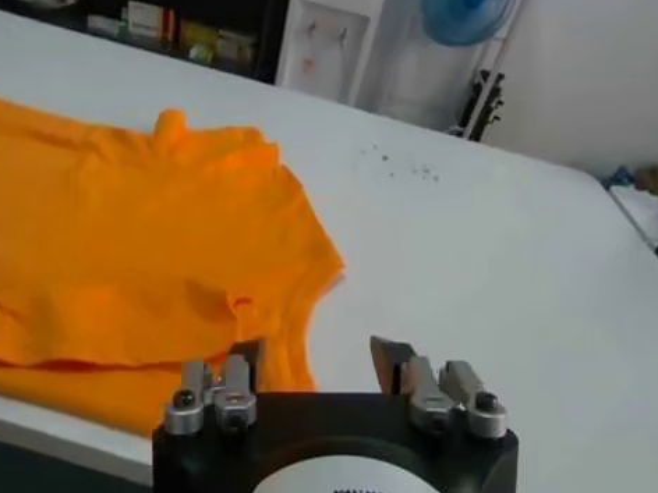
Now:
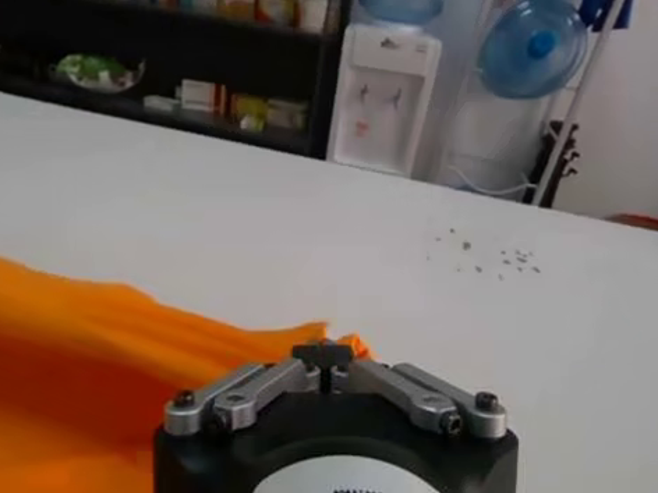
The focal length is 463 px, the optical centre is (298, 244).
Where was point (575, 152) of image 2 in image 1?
[499, 101]
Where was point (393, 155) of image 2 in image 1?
[337, 93]
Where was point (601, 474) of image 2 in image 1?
[451, 297]
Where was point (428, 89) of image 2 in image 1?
[372, 31]
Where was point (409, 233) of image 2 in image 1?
[340, 147]
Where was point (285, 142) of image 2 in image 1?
[233, 74]
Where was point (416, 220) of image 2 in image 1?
[347, 138]
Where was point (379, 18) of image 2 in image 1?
out of view
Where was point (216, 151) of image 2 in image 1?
[176, 70]
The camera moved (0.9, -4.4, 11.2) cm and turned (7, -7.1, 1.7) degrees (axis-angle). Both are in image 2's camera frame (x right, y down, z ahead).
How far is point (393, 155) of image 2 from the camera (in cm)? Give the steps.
Same point in image 1: (337, 93)
Lens distortion: small
With the camera's turn undone = (337, 93) rotated by (-7, 7.1, -1.7) degrees = (390, 150)
Disparity in y = 150 - 155 = -5 px, too small to triangulate
Estimated depth ~ 156.1 cm
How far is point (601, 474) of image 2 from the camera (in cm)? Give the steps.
Same point in image 1: (451, 297)
Lens distortion: small
With the camera's turn undone = (451, 297) rotated by (-7, 7.1, -1.7) degrees = (525, 354)
Disparity in y = 354 - 474 = -120 px
Pixels from centre = 354 - 244 = 110 px
Depth = (focal length * move down - pixels from centre * move ahead) / disparity = (463 * (-4.4) - 110 * 11.2) / (-120) = (-2037.2 - 1232) / (-120) = -3269.2 / (-120) = 27.2 cm
